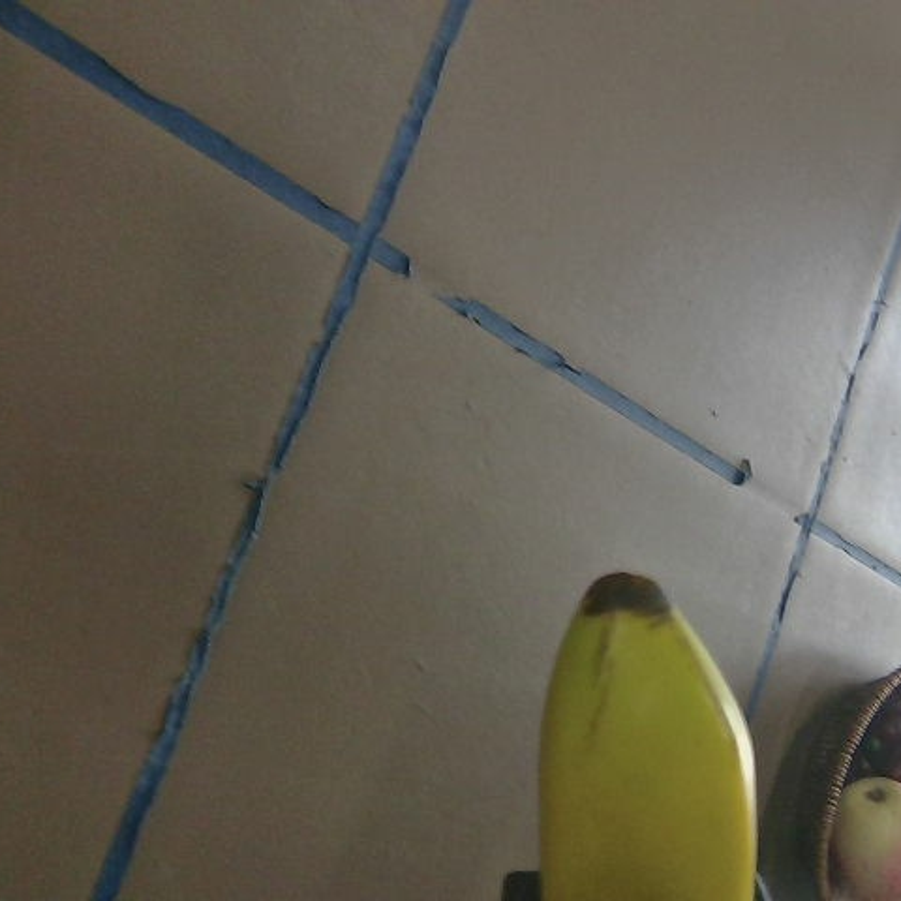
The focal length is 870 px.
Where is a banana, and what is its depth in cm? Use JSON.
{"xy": [648, 759], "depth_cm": 13.1}
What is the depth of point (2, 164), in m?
0.282
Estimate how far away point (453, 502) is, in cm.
42.1
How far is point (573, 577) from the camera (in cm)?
48.1
